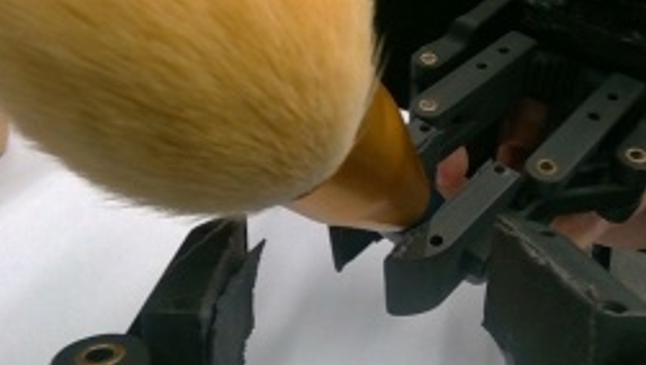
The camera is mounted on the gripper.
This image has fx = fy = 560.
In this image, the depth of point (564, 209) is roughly 14.0 centimetres.
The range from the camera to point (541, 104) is 18.4 centimetres.
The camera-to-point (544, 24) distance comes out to 17.4 centimetres.
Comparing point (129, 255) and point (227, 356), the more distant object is point (129, 255).
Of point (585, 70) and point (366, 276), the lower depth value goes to point (585, 70).
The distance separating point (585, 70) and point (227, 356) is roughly 14.2 centimetres.
